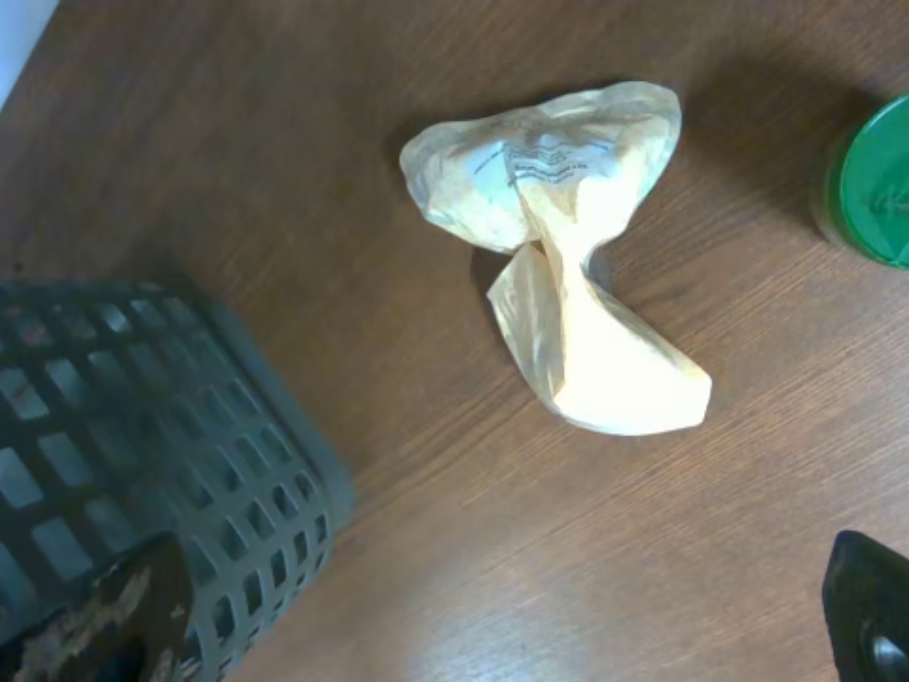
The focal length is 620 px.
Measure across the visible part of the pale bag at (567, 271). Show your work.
Actual size ≈ 16.7 cm
Opposite edges: (534, 106), (599, 430)
Apparent size = √((599 - 534)² + (430 - 106)²) = 330 px
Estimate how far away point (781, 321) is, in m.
0.318
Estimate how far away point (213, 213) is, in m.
0.420
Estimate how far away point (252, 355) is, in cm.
42.3
